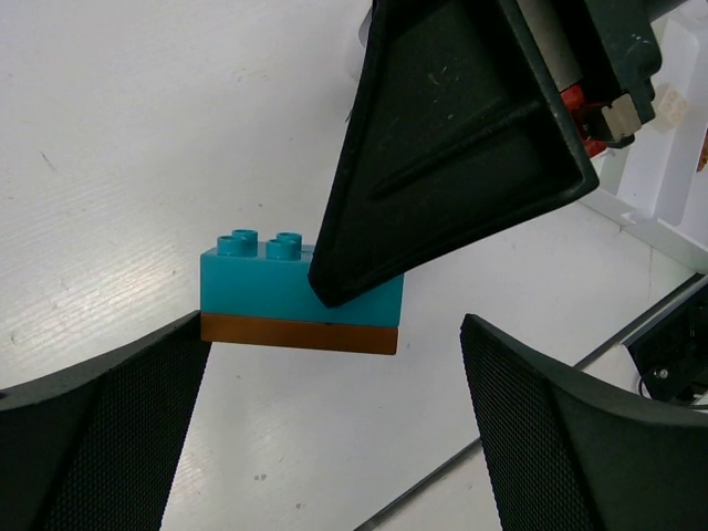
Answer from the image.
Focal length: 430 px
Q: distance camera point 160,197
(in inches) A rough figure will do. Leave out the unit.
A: 14
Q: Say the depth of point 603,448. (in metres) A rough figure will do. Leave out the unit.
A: 0.07
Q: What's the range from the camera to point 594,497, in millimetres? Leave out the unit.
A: 68
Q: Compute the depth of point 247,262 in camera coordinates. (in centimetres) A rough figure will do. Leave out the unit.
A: 13
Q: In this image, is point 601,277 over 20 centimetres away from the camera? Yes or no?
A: yes
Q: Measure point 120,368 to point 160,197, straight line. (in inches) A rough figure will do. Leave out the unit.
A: 11
